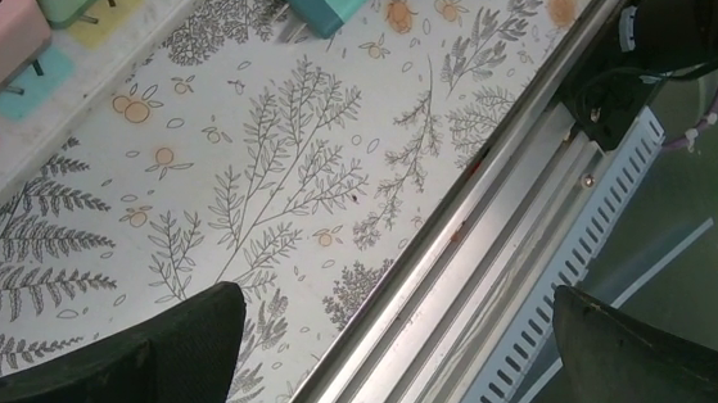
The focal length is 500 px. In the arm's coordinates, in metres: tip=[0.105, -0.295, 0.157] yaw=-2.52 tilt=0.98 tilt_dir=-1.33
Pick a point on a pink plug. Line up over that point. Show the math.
Pink plug: pixel (18, 34)
Going straight down, the gripper lands at: (271, 268)
Offset right in the picture: about -0.105 m
Offset up in the picture: about 0.087 m
Picture right, in the arm's axes = (cos(yaw), sin(yaw)) = (cos(-2.52), sin(-2.52)) = (-0.813, -0.582)
Picture up, in the arm's axes = (-sin(yaw), cos(yaw)) = (0.582, -0.813)
Move = offset right * picture right + offset up * picture up = -0.105 * (-0.813, -0.582) + 0.087 * (0.582, -0.813) = (0.136, -0.010) m
New position = tip + move = (0.105, -0.295) + (0.136, -0.010) = (0.241, -0.305) m
Length of the move = sqrt(0.136^2 + (-0.010)^2) = 0.136 m
Lined up already (within 0.02 m)? 0.136 >= 0.02, so no
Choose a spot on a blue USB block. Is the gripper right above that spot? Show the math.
Blue USB block: pixel (324, 4)
Going straight down, the gripper lands at: (271, 268)
Offset right in the picture: about 0.019 m
Offset up in the picture: about 0.139 m
Picture right, in the arm's axes = (cos(yaw), sin(yaw)) = (cos(-2.52), sin(-2.52)) = (-0.813, -0.582)
Picture up, in the arm's axes = (-sin(yaw), cos(yaw)) = (0.582, -0.813)
Move = offset right * picture right + offset up * picture up = 0.019 * (-0.813, -0.582) + 0.139 * (0.582, -0.813) = (0.065, -0.124) m
New position = tip + move = (0.105, -0.295) + (0.065, -0.124) = (0.170, -0.419) m
Length of the move = sqrt(0.065^2 + (-0.124)^2) = 0.140 m
Lined up (within 0.02 m)? 0.140 >= 0.02, so no
